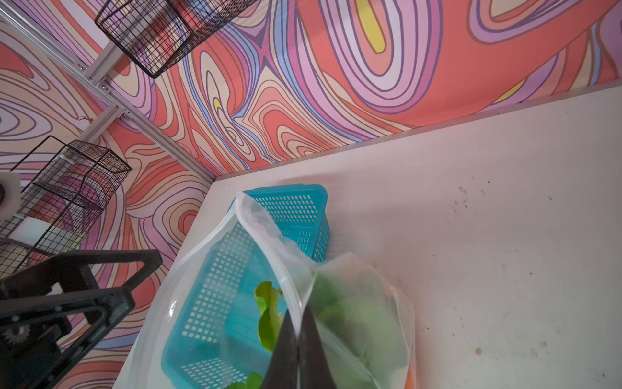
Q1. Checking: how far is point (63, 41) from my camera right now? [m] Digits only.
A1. 0.582

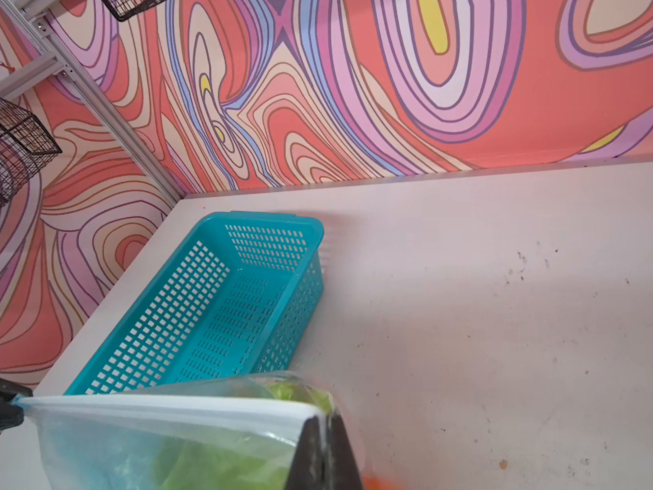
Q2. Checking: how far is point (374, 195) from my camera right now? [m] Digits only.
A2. 0.612

